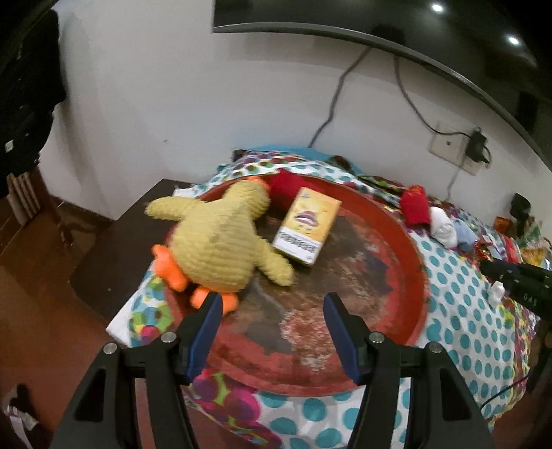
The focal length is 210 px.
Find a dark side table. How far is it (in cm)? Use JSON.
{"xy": [114, 249], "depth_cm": 42.5}
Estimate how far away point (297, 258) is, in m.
0.237
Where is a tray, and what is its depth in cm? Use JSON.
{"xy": [419, 276], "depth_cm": 21.9}
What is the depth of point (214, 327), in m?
0.097
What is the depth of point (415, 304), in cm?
19.8
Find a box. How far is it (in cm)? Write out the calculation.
Location: (307, 225)
Opposite edges: (286, 215), (327, 235)
Apparent size = sqrt((327 - 286)**2 + (235 - 215)**2) = 46 px
Real size ~ 5.5 cm
Depth = focal length * real size / apparent size = 210 * 5.5 / 46 = 25.1 cm
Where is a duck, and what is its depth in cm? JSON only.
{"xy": [217, 242], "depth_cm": 17.8}
